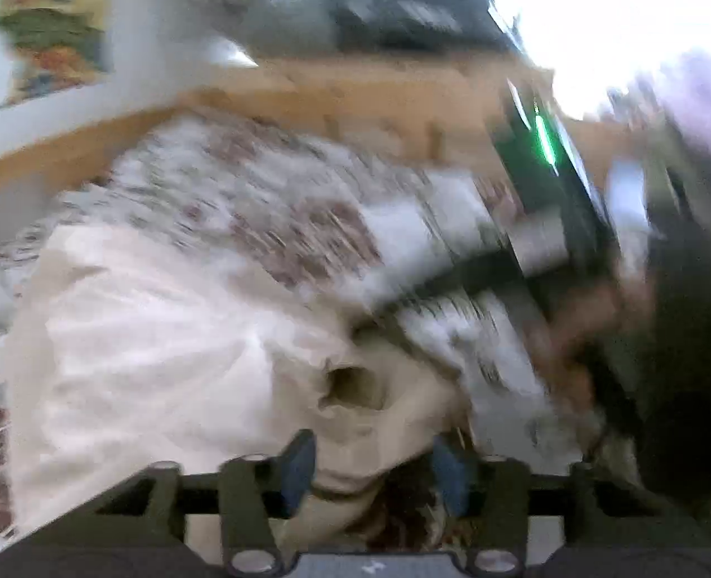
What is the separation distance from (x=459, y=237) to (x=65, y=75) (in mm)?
778

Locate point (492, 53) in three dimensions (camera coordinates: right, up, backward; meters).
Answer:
(0.184, 0.336, -0.494)

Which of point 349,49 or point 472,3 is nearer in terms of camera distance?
point 472,3

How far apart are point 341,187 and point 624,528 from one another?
0.558 meters

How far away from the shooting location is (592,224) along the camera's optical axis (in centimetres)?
15.2

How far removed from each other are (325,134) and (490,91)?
0.289 m

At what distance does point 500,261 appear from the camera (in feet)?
0.592

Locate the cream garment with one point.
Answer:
(147, 344)

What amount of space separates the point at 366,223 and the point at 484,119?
0.252 meters

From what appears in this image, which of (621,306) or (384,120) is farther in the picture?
(384,120)

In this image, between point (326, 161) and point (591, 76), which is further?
point (326, 161)

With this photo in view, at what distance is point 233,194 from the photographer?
22.42 inches

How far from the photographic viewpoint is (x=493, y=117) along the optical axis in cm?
53.0

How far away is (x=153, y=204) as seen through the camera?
555 mm

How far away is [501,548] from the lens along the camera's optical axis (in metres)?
0.057

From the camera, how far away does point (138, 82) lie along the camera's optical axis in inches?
28.15

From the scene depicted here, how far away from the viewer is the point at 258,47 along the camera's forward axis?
0.654m

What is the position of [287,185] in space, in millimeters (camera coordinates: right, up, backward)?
(-100, 154, -599)
